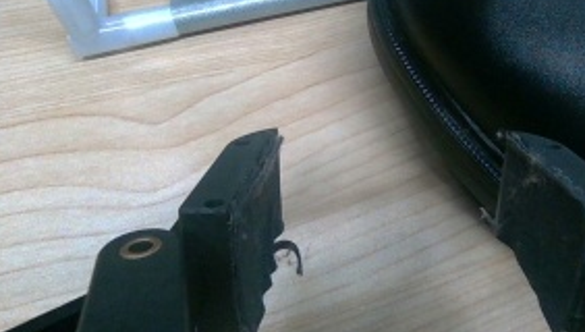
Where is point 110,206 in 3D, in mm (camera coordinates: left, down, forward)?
(53, 12, 142)

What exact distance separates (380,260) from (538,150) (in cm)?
5.8

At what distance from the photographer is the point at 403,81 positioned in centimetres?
10.8

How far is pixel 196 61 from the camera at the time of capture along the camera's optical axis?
6.55 inches

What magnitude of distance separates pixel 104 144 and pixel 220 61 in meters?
0.048

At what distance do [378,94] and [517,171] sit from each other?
76 mm

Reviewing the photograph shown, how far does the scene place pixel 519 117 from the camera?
89 millimetres

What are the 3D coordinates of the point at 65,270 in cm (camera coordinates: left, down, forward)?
(6.2, 2.9, 13.3)

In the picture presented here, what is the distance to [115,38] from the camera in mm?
165

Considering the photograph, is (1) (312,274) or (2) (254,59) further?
(2) (254,59)

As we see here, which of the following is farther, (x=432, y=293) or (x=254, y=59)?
(x=254, y=59)

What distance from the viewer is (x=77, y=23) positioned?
15.7cm

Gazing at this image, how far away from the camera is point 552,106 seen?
0.280ft

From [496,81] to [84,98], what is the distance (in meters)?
0.135

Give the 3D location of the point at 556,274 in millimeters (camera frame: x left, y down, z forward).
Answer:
(-45, 19, 72)

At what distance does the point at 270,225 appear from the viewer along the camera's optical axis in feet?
0.317

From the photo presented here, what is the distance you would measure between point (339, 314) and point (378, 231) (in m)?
0.026

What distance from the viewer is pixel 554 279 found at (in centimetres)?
7.3

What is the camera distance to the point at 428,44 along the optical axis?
4.02 inches

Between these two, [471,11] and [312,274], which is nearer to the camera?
[471,11]

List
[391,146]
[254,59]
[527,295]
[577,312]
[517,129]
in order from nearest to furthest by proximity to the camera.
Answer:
[577,312] < [517,129] < [527,295] < [391,146] < [254,59]

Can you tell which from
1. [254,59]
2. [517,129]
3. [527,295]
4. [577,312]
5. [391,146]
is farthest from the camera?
[254,59]

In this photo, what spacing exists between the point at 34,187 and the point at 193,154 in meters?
0.048
